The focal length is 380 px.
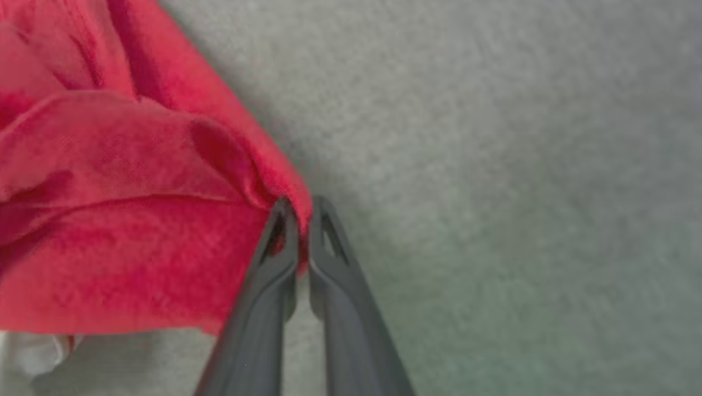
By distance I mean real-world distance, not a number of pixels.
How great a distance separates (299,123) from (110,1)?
0.366ft

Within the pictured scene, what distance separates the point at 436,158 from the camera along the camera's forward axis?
123mm

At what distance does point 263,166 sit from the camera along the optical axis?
0.12 m

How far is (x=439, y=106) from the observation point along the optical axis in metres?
0.12

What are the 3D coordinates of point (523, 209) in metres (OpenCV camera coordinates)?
(0.049, 0.003, 0.116)

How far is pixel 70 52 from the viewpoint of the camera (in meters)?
0.14

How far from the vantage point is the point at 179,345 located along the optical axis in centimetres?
13.6

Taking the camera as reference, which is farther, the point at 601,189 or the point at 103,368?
the point at 103,368

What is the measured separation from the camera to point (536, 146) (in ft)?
0.38

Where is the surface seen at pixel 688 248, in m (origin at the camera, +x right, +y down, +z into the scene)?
(0.085, 0.013, 0.105)

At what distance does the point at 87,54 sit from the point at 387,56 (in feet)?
0.42

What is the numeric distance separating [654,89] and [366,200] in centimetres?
8.5

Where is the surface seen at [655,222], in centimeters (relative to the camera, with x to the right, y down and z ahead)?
(7.9, 0.6, 10.7)

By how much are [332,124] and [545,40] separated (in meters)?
0.07

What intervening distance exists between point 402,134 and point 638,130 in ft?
0.21

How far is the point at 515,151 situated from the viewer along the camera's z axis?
11.8cm

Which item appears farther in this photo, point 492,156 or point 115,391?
point 115,391

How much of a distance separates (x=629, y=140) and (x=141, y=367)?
183 millimetres

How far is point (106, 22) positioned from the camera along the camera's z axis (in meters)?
0.14

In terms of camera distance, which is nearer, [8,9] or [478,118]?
[478,118]

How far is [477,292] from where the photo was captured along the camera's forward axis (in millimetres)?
116
